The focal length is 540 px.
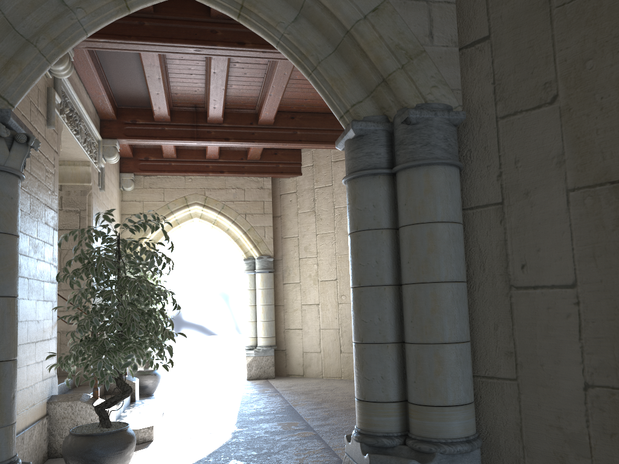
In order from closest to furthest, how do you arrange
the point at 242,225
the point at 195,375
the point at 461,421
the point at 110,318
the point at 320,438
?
the point at 461,421
the point at 110,318
the point at 320,438
the point at 242,225
the point at 195,375

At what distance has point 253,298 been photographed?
7844mm

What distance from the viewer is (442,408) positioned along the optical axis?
2000 mm

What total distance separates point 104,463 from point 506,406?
2185mm

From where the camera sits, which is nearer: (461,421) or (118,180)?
(461,421)

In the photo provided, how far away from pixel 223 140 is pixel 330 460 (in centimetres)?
401

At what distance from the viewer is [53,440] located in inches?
147

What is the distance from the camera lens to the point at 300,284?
25.6 feet

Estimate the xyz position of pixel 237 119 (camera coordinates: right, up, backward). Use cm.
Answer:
(-85, 161, -627)

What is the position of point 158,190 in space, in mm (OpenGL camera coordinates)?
(-2150, 951, -7602)

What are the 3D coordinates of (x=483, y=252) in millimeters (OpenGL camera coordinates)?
(700, 16, -2149)

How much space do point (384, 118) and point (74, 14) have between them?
128cm

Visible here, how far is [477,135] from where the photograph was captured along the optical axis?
2191 millimetres

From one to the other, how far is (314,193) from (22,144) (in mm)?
5863

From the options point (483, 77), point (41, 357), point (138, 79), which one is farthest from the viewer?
point (138, 79)

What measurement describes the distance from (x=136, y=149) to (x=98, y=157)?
5.82ft

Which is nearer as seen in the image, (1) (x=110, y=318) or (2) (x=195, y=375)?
(1) (x=110, y=318)

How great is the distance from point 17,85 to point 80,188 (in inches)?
143

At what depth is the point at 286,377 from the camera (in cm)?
768

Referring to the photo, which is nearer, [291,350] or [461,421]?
[461,421]

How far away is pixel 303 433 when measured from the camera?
421 centimetres

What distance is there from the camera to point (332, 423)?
4544mm

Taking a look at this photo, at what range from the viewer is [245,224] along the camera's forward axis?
7.80 metres
